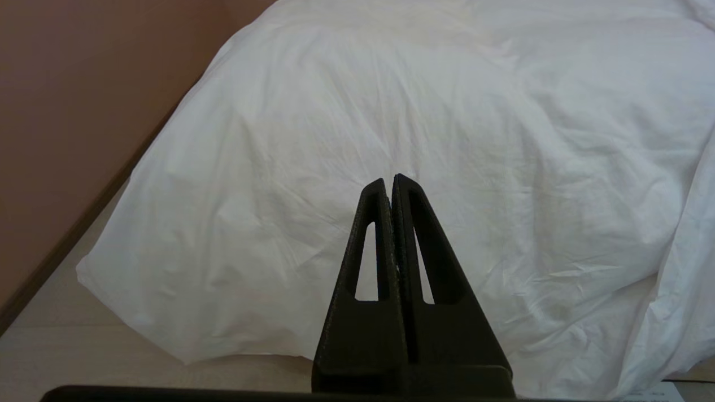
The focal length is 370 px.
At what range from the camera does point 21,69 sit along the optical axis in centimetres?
101.4

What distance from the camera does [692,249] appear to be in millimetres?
391

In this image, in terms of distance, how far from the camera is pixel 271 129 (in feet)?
1.438

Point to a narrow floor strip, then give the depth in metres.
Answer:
[58,331], 0.872 metres

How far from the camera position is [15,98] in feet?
3.262

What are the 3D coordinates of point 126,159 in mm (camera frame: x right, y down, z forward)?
(-876, -158, 1388)

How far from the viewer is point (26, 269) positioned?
3.208ft

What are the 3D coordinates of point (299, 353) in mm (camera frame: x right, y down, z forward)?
(-91, 237, 567)

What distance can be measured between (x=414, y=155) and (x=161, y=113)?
5.095ft

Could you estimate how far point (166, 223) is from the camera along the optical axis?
471 millimetres

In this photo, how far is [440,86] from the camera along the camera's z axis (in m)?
0.425

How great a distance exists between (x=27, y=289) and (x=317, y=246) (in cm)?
98.3

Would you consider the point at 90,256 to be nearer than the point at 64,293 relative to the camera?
Yes

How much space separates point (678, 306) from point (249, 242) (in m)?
0.490

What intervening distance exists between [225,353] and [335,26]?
0.563 meters

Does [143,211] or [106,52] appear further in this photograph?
[106,52]

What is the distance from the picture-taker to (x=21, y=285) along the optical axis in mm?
958

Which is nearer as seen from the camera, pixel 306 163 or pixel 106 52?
pixel 306 163
